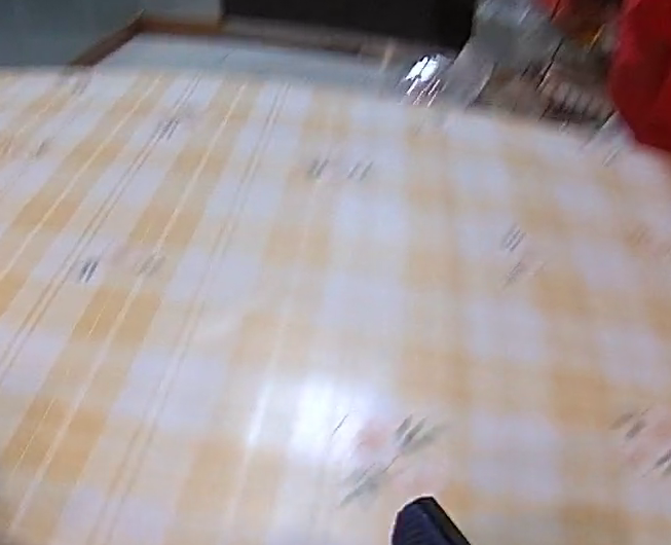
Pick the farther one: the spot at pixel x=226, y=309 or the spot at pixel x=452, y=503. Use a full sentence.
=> Between the spot at pixel x=452, y=503 and the spot at pixel x=226, y=309, the one that lies farther from the camera is the spot at pixel x=226, y=309.
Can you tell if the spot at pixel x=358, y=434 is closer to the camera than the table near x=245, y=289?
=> Yes.
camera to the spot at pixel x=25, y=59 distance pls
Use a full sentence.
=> The distance between the camera and the spot at pixel x=25, y=59 comes out to 1581 mm.
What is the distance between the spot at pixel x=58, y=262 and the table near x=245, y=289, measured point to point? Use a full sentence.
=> The distance from the spot at pixel x=58, y=262 to the table near x=245, y=289 is 143 mm.
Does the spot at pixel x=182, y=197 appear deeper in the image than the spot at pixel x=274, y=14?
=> No.
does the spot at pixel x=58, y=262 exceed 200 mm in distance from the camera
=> Yes.
